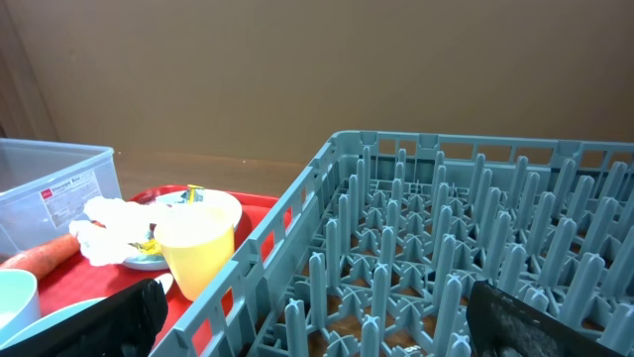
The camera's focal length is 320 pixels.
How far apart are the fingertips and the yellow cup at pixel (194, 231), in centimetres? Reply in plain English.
Straight-line range from the fingertips to the yellow cup at pixel (194, 231): 27.5 cm.
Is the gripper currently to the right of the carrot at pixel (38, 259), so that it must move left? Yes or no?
Yes
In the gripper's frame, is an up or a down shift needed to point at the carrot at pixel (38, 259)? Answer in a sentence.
To aim directly at the carrot at pixel (38, 259), the end effector must shift, in its own frame, down.
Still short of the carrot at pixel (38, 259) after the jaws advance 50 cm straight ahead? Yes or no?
No
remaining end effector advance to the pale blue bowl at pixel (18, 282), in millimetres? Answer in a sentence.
Along the tool axis, the pale blue bowl at pixel (18, 282) sits beyond the tool tip by 170 mm.
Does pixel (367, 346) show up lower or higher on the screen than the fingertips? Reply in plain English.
Pixel (367, 346) is lower in the camera image.
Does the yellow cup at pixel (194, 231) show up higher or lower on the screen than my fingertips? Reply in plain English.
In the photo, the yellow cup at pixel (194, 231) appears higher than the fingertips.
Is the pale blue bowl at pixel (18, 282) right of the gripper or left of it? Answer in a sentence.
The pale blue bowl at pixel (18, 282) is positioned to the gripper's left.
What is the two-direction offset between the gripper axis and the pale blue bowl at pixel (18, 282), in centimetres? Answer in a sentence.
The sideways and vertical offset from the gripper's axis to the pale blue bowl at pixel (18, 282) is 29.3 cm to the left and 15.4 cm down.
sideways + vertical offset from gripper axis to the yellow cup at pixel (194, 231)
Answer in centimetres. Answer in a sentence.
Aligning the claw with the yellow cup at pixel (194, 231) in gripper coordinates takes 12.7 cm to the left and 12.1 cm down.
